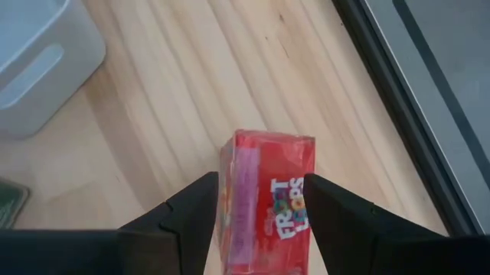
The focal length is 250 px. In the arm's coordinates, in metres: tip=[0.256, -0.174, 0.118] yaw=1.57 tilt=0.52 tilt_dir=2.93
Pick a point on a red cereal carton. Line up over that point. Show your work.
Red cereal carton: pixel (268, 198)
Going straight down, the gripper lands at: (263, 181)
Error right in the picture ≈ 0.003 m
Error up in the picture ≈ -0.009 m
Picture right, in the arm's axes = (cos(yaw), sin(yaw)) = (cos(1.57), sin(1.57)) = (0.001, 1.000)
Picture up, in the arm's axes = (-sin(yaw), cos(yaw)) = (-1.000, 0.001)
Move = error right × picture right + error up × picture up = 0.003 × (0.001, 1.000) + (-0.009) × (-1.000, 0.001) = (0.009, 0.003) m
Goal = tip + move = (0.256, -0.174) + (0.009, 0.003) = (0.265, -0.171) m
Length of the move = √(0.009² + 0.003²) = 0.009 m
Already lined up (within 0.02 m)? 0.009 < 0.02, so yes
